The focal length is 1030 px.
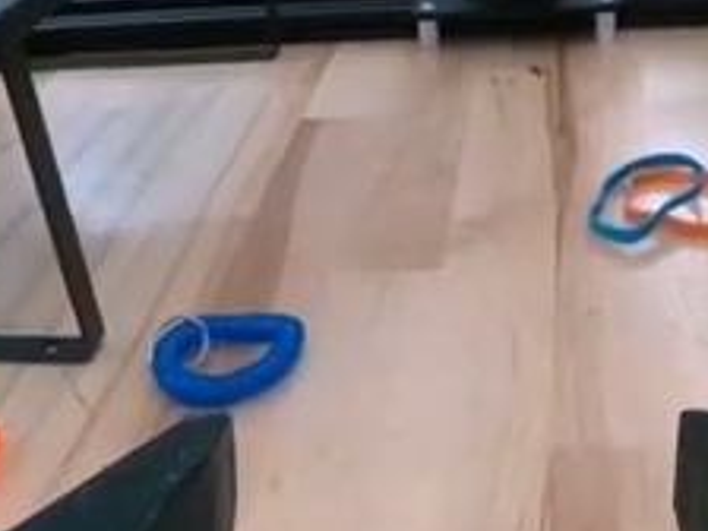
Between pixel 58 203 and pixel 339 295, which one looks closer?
pixel 58 203

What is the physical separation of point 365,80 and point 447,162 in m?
0.123

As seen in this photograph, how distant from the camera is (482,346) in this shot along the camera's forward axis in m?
0.377

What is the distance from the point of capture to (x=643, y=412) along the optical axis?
0.336m

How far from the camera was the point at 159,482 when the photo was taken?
0.287ft

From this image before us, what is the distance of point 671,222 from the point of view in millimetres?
431

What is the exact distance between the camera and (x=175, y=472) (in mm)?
89

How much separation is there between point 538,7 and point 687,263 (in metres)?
0.263

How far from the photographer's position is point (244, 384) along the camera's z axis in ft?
1.194

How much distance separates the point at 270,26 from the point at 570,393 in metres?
0.386

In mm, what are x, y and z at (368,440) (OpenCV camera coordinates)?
(5, 58, 340)

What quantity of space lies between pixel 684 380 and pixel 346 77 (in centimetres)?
33.0

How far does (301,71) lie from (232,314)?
274mm

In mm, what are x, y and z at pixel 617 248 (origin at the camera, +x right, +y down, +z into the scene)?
(109, -7, 421)

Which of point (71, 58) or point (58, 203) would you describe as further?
point (71, 58)

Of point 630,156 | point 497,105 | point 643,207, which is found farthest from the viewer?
point 497,105

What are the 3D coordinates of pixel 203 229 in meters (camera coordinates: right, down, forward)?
(-0.070, -0.017, 0.478)

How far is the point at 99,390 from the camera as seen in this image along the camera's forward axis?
1.252 feet

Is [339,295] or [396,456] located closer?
[396,456]

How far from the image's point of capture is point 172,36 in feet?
2.227

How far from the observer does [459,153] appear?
1.677 ft

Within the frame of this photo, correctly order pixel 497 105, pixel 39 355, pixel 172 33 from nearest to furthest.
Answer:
pixel 39 355, pixel 497 105, pixel 172 33

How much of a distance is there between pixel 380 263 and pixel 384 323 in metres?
0.043
